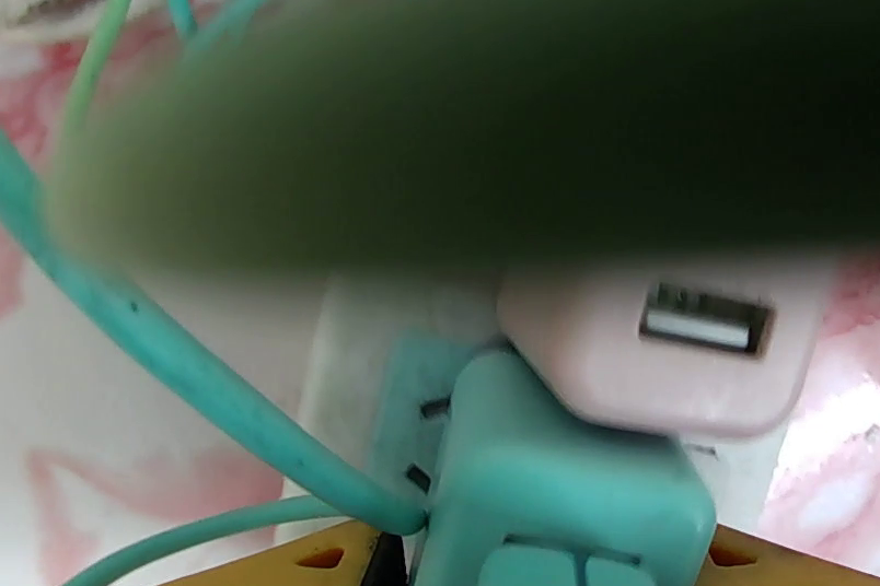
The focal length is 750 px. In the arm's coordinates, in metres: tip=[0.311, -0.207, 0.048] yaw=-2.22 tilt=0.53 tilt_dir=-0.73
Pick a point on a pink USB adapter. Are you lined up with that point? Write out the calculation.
Pink USB adapter: pixel (661, 359)
Spot straight below the gripper: (481, 525)
Gap right in the image ≈ 0.015 m
Gap up in the image ≈ 0.029 m
Image right, in the arm's axes = (cos(yaw), sin(yaw)) = (cos(-2.22), sin(-2.22)) = (-0.605, -0.797)
Image up, in the arm's axes = (-sin(yaw), cos(yaw)) = (0.797, -0.605)
Move = gap right * image right + gap up * image up = 0.015 * (-0.605, -0.797) + 0.029 * (0.797, -0.605) = (0.014, -0.030) m
Target = tip + move = (0.311, -0.207) + (0.014, -0.030) = (0.325, -0.237) m
Length of the move = sqrt(0.014^2 + (-0.030)^2) = 0.033 m
Lined up (within 0.02 m)? 0.033 >= 0.02, so no
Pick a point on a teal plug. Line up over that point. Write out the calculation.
Teal plug: pixel (557, 483)
Spot straight below the gripper: (481, 525)
Gap right in the image ≈ 0.005 m
Gap up in the image ≈ 0.018 m
Image right, in the arm's axes = (cos(yaw), sin(yaw)) = (cos(-2.22), sin(-2.22)) = (-0.605, -0.797)
Image up, in the arm's axes = (-sin(yaw), cos(yaw)) = (0.797, -0.605)
Move = gap right * image right + gap up * image up = 0.005 * (-0.605, -0.797) + 0.018 * (0.797, -0.605) = (0.011, -0.015) m
Target = tip + move = (0.311, -0.207) + (0.011, -0.015) = (0.322, -0.222) m
Length of the move = sqrt(0.011^2 + (-0.015)^2) = 0.019 m
Lined up already (within 0.02 m)? 0.019 < 0.02, so yes
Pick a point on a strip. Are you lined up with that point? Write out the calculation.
Strip: pixel (346, 376)
Spot straight below the gripper: (481, 525)
Gap right in the image ≈ -0.019 m
Gap up in the image ≈ 0.018 m
Image right, in the arm's axes = (cos(yaw), sin(yaw)) = (cos(-2.22), sin(-2.22)) = (-0.605, -0.797)
Image up, in the arm's axes = (-sin(yaw), cos(yaw)) = (0.797, -0.605)
Move = gap right * image right + gap up * image up = -0.019 * (-0.605, -0.797) + 0.018 * (0.797, -0.605) = (0.026, 0.004) m
Target = tip + move = (0.311, -0.207) + (0.026, 0.004) = (0.337, -0.203) m
Length of the move = sqrt(0.026^2 + 0.004^2) = 0.026 m
Lined up (within 0.02 m)? 0.026 >= 0.02, so no
